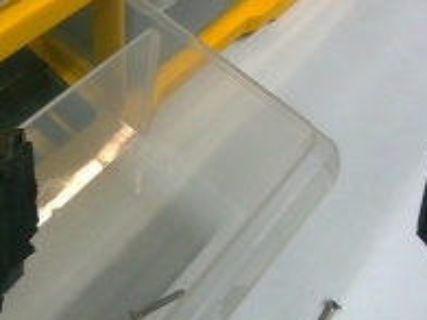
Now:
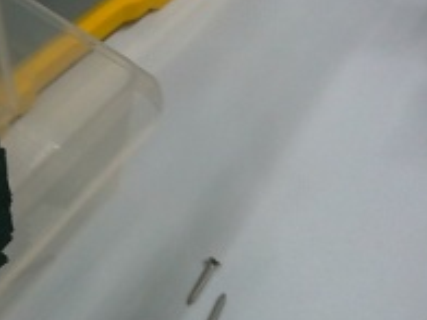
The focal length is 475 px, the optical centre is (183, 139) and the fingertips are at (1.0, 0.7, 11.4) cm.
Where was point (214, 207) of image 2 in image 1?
[334, 244]
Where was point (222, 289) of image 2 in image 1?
out of view
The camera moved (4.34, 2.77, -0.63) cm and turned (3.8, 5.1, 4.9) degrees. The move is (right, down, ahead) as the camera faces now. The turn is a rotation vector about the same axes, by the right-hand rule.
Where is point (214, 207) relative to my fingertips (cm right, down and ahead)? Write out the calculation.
Same point in image 1: (334, 244)
Lens distortion: small
Without the rotation = (334, 244) rotated by (-3.8, -5.1, -4.9) degrees = (300, 263)
Parallax in x = 300 - 214 = 86 px
Pixels from centre = 300 - 183 = 117 px
Depth = (focal length * move right - pixels from centre * move ahead) / parallax = (475 * 4.34 - 117 * (-0.63)) / 86 = (2061.5 - (-73.71)) / 86 = 2135.21 / 86 = 24.8 cm
Right of the camera = (x - centre x) * depth / focal length = (214 - 183) * 24.8 / 475 = 1.6 cm
Down from the camera = (y - centre y) * depth / focal length = (207 - 139) * 24.8 / 475 = 3.6 cm
Offset = (right, down, depth) - fingertips = (1.6, 3.6, 24.8) - (1.0, 0.7, 11.4) = (0.6, 2.9, 13.4) cm
If I closed now, would that point be between the fingertips? no
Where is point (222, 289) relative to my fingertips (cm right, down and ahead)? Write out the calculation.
Same point in image 1: out of view, so can't triangulate
Depth by eye ≈ 22.4 cm
Right of the camera = (x - centre x) * depth / focal length = (222 - 183) * 22.4 / 475 = 1.8 cm
Down from the camera = (y - centre y) * depth / focal length = (289 - 139) * 22.4 / 475 = 7.1 cm
Offset = (right, down, depth) - fingertips = (1.8, 7.1, 22.4) - (1.0, 0.7, 11.4) = (0.8, 6.4, 11.0) cm
If I closed now, would that point be between the fingertips? no
